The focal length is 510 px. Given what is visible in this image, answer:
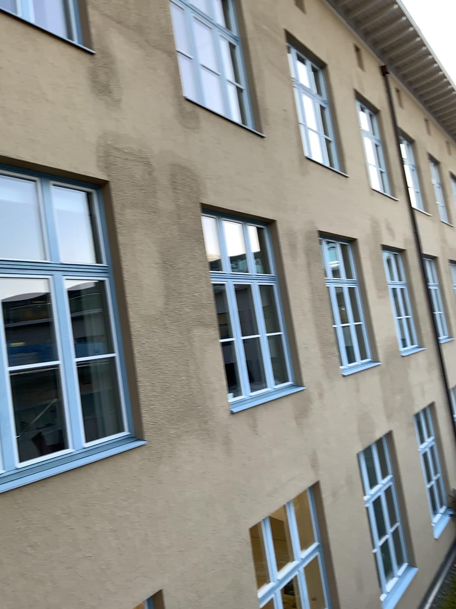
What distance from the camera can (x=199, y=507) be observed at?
16.3 ft

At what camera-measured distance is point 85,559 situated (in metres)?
3.92

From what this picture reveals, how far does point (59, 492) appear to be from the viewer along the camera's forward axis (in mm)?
3857

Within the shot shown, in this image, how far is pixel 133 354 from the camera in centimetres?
478

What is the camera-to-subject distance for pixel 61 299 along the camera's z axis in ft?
14.2

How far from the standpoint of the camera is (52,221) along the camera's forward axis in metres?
4.40

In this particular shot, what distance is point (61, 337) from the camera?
14.0 ft

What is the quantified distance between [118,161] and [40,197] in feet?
3.01

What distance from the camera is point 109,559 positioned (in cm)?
409

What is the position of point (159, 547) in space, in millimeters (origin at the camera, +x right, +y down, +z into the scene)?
(-607, 2227, 4523)

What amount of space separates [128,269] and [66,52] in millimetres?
2057

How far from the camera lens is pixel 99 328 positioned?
4715 mm

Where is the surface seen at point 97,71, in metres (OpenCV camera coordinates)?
(-1.25, -2.18, 4.88)

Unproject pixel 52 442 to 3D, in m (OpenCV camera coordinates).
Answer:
(-1.40, 1.15, 4.04)

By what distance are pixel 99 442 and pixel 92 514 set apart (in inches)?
22.8
